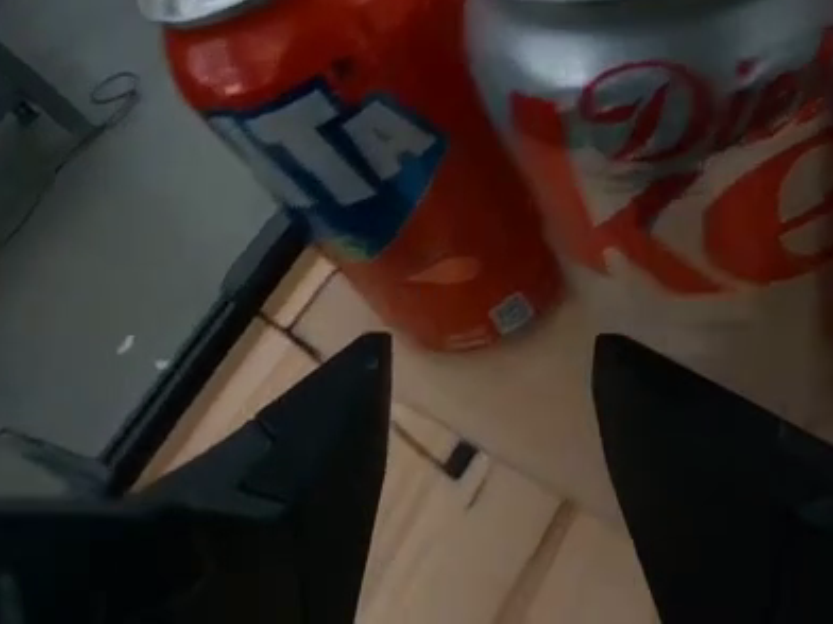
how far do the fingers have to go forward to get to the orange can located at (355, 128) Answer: 0.030 metres.
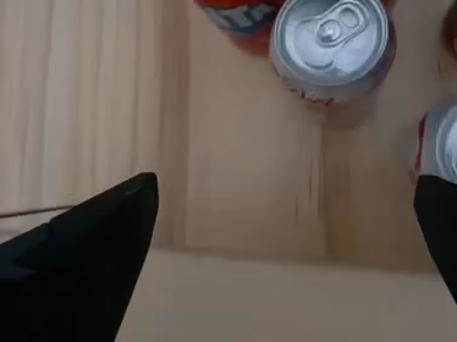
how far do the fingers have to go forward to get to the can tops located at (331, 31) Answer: 0.101 metres.
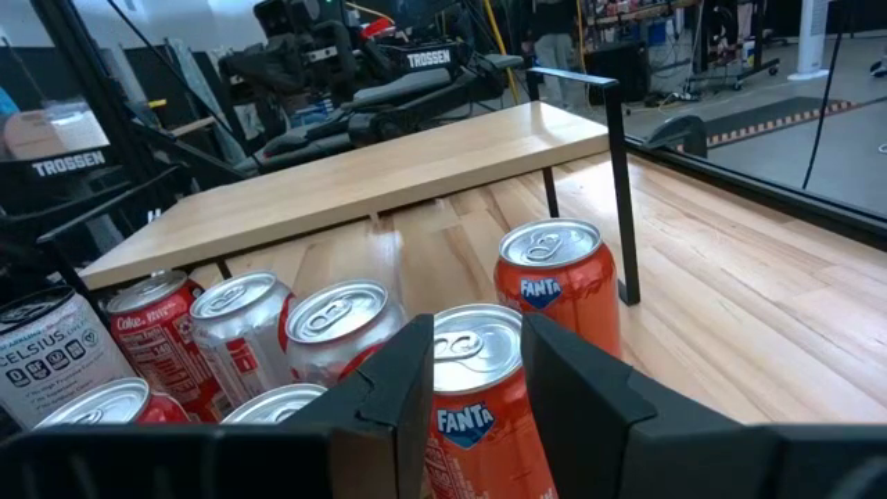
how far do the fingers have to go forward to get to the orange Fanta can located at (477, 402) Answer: 0.035 metres.
